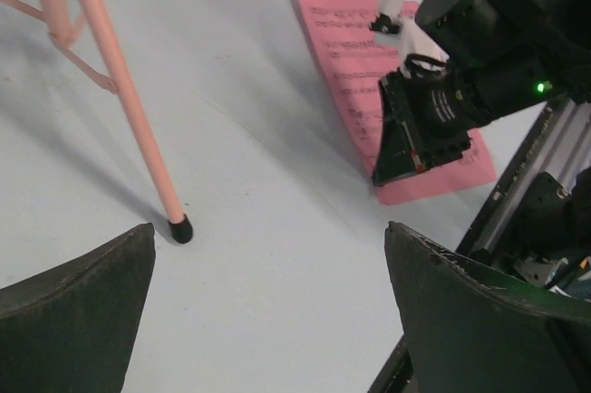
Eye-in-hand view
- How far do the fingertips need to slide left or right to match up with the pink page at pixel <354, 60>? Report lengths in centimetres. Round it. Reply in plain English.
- Compared with the fingertips, the pink page at pixel <354, 60> sits off to the side by 11 centimeters right.
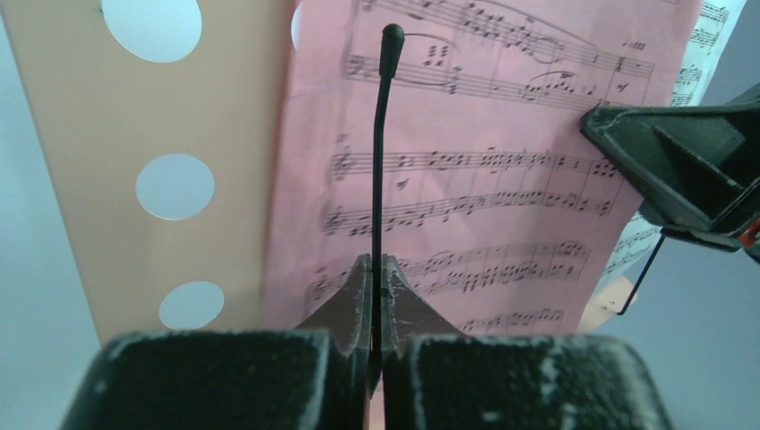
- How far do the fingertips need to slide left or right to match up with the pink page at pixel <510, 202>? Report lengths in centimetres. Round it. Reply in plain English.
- Compared with the fingertips, the pink page at pixel <510, 202> sits off to the side by 7 centimeters right.
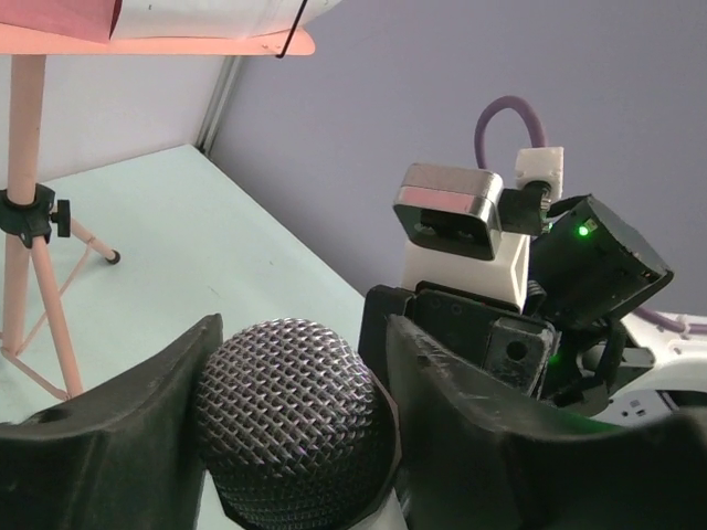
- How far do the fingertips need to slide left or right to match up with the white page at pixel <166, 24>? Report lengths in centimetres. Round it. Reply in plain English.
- Compared with the fingertips, the white page at pixel <166, 24> sits off to the side by 8 centimeters left.
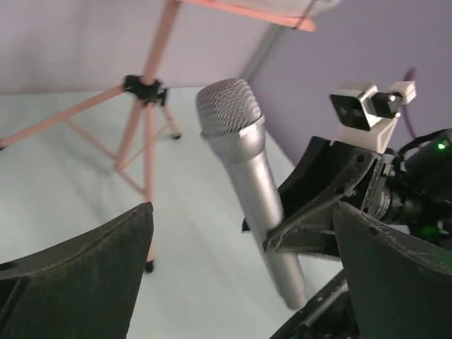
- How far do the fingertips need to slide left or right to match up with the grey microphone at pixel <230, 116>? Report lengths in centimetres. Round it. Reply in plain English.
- Compared with the fingertips, the grey microphone at pixel <230, 116> sits off to the side by 1 centimeter left.
